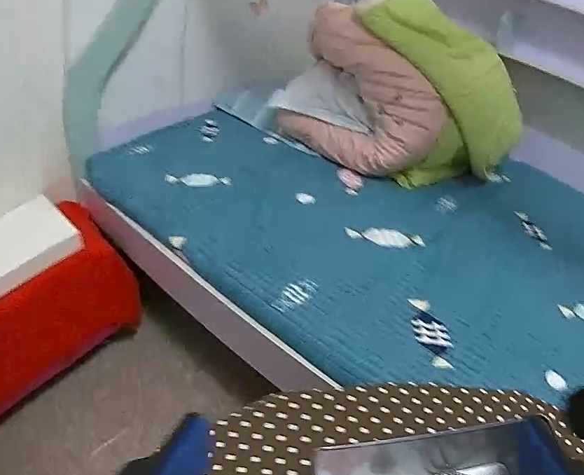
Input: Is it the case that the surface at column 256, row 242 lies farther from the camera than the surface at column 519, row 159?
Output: No
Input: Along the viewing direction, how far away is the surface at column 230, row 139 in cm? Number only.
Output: 132.3
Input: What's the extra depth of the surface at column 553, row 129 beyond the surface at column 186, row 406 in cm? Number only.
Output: 25.1
